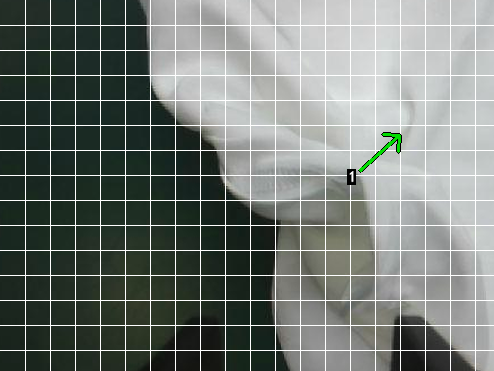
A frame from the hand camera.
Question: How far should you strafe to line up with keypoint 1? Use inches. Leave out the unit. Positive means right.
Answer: 1.3

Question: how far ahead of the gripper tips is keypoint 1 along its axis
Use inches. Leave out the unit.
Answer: 3.4

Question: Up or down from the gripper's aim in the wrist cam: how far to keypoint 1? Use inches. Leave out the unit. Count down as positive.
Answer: -1.1

